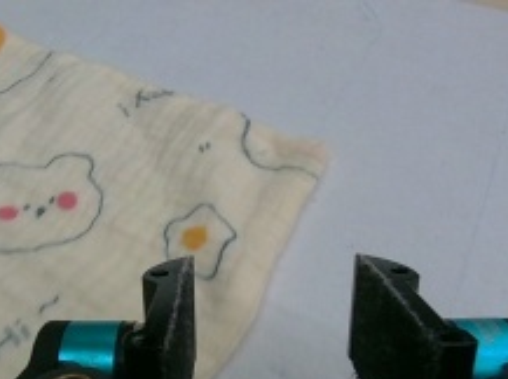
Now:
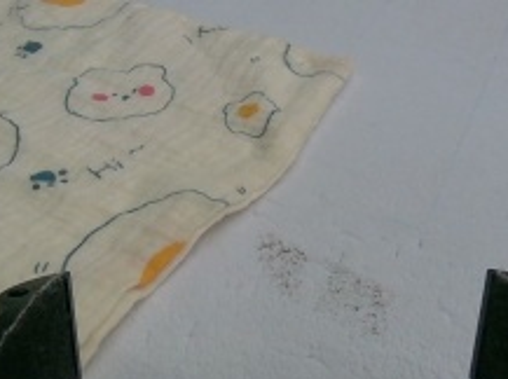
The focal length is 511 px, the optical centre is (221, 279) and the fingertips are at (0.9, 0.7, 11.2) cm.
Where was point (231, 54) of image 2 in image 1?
[176, 137]
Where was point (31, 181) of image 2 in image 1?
out of view
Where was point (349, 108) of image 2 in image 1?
[324, 217]
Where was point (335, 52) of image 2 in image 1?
[306, 133]
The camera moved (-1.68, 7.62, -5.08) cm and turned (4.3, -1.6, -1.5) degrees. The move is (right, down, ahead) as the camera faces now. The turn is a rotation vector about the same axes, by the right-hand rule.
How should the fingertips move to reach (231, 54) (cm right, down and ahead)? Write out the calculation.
In image 1: (176, 137)
Lens distortion: small
With the camera's turn undone = (176, 137) rotated by (-4.3, 1.6, 1.5) degrees = (194, 177)
Parallax in y = 177 - 54 = 123 px
Pixels from centre = 177 - 279 = -102 px
Depth = (focal length * move down - pixels from centre * move ahead) / parallax = (511 * 7.62 - (-102) * (-5.08)) / 123 = (3893.82 - 518.16) / 123 = 3375.66 / 123 = 27.4 cm
Right of the camera = (x - centre x) * depth / focal length = (231 - 221) * 27.4 / 511 = 0.5 cm
Down from the camera = (y - centre y) * depth / focal length = (54 - 279) * 27.4 / 511 = -12.1 cm
From the fingertips = (right, down, depth) - fingertips = (0.5, -12.1, 27.4) - (0.9, 0.7, 11.2) = (-0.4, -12.8, 16.2) cm
If I closed now, would that point be between the fingertips? no
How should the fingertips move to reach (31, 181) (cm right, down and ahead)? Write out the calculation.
In image 1: out of view, so can't triangulate
Estimated depth ~ 20.9 cm
Right of the camera = (x - centre x) * depth / focal length = (31 - 221) * 20.9 / 511 = -7.8 cm
Down from the camera = (y - centre y) * depth / focal length = (181 - 279) * 20.9 / 511 = -4.0 cm
From the fingertips = (right, down, depth) - fingertips = (-7.8, -4.0, 20.9) - (0.9, 0.7, 11.2) = (-8.7, -4.7, 9.7) cm
If I closed now, would that point be between the fingertips? no
